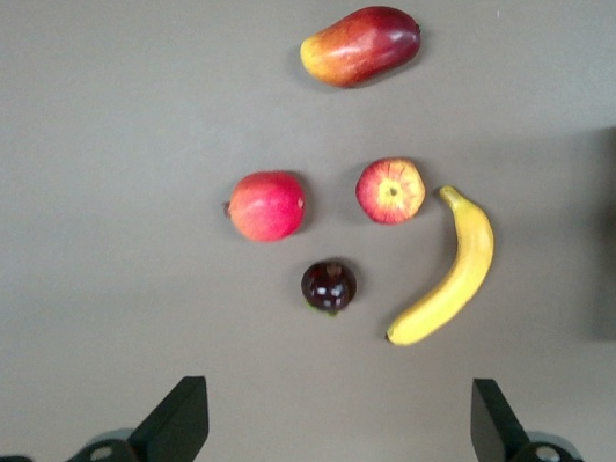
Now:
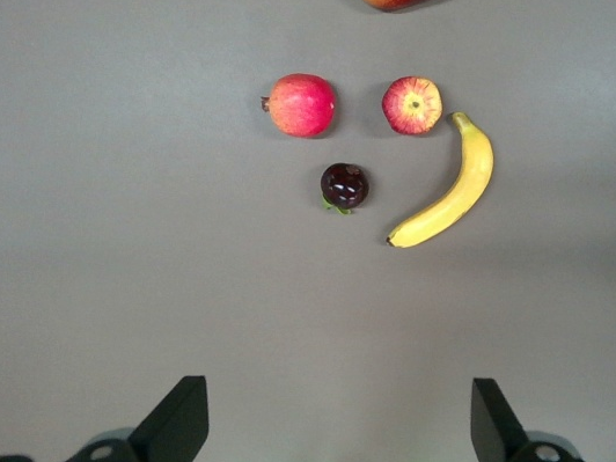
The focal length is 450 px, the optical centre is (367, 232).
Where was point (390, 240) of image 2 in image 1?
[389, 337]
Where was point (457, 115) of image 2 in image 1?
[445, 189]
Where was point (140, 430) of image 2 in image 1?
on the gripper
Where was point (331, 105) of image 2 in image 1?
[300, 203]
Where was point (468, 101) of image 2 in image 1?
[455, 172]
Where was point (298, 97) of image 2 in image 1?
[259, 203]
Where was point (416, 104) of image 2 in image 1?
[393, 191]
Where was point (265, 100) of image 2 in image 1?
[227, 205]
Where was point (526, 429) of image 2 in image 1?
on the gripper
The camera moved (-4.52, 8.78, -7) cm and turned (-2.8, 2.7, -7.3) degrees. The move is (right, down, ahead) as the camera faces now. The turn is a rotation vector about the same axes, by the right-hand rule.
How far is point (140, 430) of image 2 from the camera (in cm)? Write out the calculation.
Same point in image 1: it moves with the camera, so can't triangulate
Depth by eye ≈ 11.6 cm
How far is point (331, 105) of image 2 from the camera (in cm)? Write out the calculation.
Same point in image 1: (300, 203)
Lens distortion: small
With the camera's turn undone = (300, 203) rotated by (2.8, -2.7, 7.3) degrees = (284, 171)
Disparity in y = 171 − 105 = 66 px
Pixels from centre = 171 − 232 = -61 px
Depth = (focal length × move down − pixels from centre × move ahead) / disparity = (450 × 8.78 − (-61) × (-7)) / 66 = (3951 − 427) / 66 = 3524 / 66 = 53.4 cm
